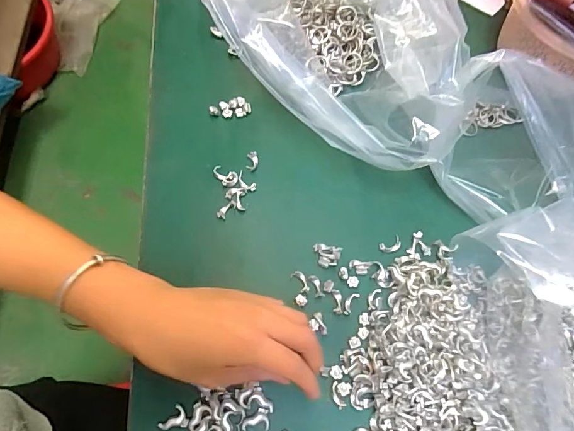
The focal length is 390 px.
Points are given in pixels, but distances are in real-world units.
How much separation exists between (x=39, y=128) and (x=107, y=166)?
227 millimetres

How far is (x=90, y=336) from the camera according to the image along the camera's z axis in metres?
1.074

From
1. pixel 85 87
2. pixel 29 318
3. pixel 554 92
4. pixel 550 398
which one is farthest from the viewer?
pixel 85 87

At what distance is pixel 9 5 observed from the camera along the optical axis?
3.641 feet

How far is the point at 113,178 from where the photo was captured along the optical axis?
131.4 centimetres

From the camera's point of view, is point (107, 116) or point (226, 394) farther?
point (107, 116)

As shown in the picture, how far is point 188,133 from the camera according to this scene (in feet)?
1.252

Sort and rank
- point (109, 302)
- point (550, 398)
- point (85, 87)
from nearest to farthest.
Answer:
point (109, 302)
point (550, 398)
point (85, 87)

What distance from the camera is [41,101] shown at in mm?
1198

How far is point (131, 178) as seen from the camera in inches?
52.32

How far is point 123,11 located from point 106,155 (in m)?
0.532

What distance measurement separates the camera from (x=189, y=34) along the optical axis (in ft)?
1.401

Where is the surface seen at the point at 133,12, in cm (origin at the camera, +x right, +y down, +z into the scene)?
(-54.4, -71.9, 136.7)

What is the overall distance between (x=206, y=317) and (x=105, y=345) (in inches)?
39.18

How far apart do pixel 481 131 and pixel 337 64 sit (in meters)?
0.164

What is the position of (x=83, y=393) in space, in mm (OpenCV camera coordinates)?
(-233, 203, 447)

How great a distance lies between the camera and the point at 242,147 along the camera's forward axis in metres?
0.380

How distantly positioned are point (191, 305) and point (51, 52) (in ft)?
4.359

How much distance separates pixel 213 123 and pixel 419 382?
293 millimetres

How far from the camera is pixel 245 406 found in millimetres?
293

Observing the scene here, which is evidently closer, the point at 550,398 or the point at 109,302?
the point at 109,302

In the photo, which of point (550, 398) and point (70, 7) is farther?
point (70, 7)

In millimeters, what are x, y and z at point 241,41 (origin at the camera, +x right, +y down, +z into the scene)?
(-33, -125, 279)
